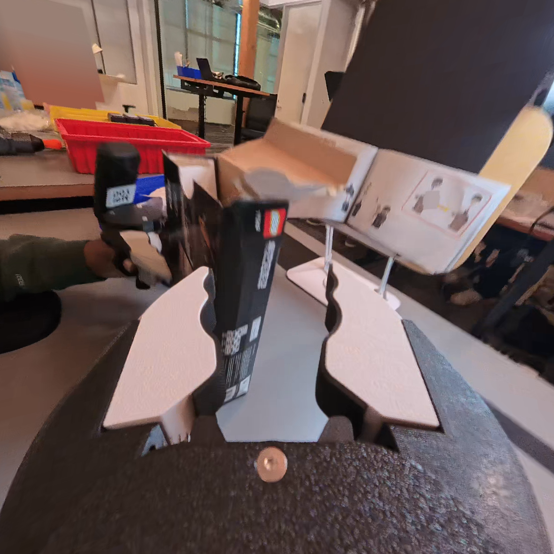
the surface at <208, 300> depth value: 10.1 cm
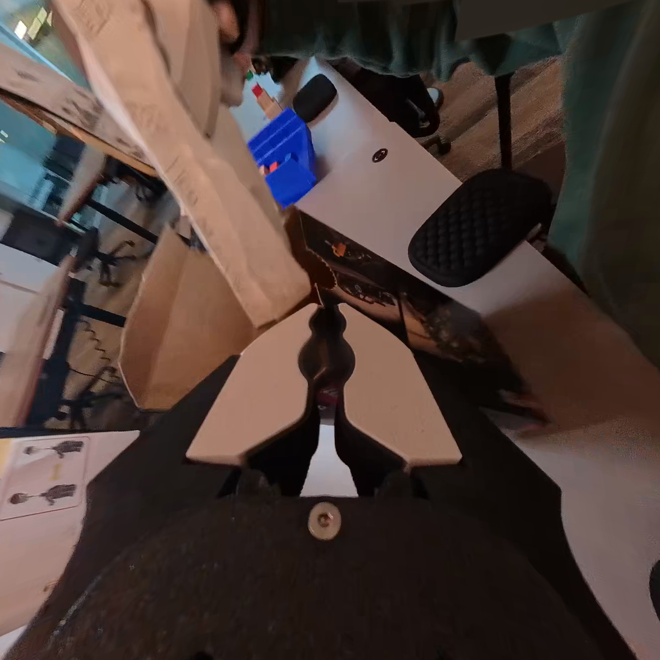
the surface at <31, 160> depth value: 449.3 cm
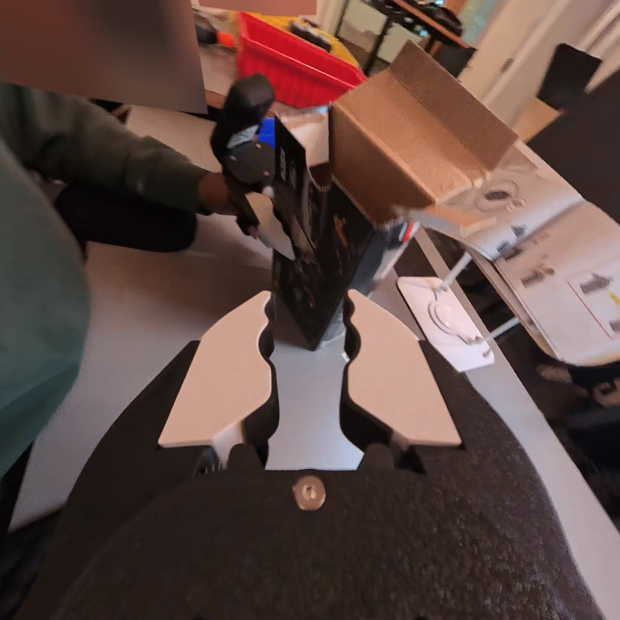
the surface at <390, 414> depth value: 6.8 cm
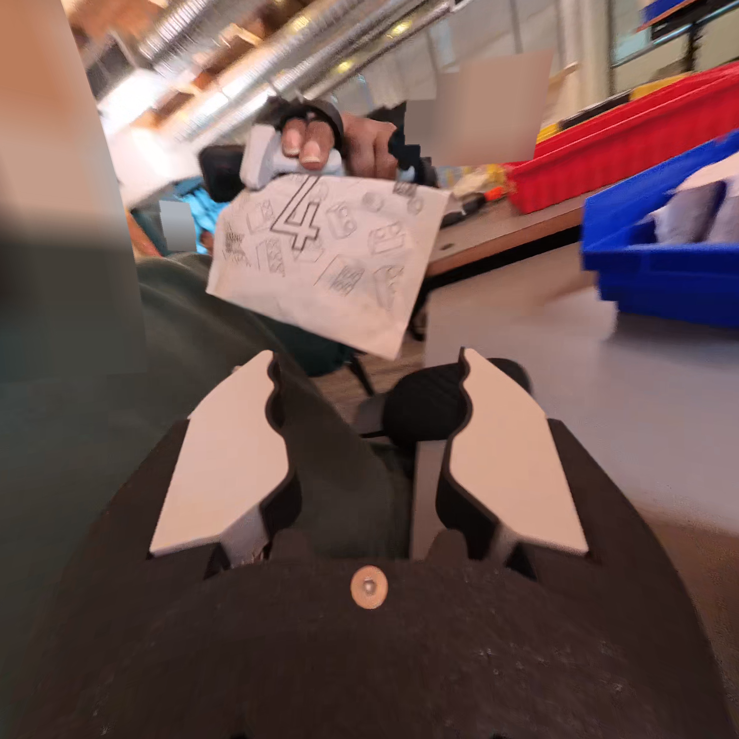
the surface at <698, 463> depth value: 23.4 cm
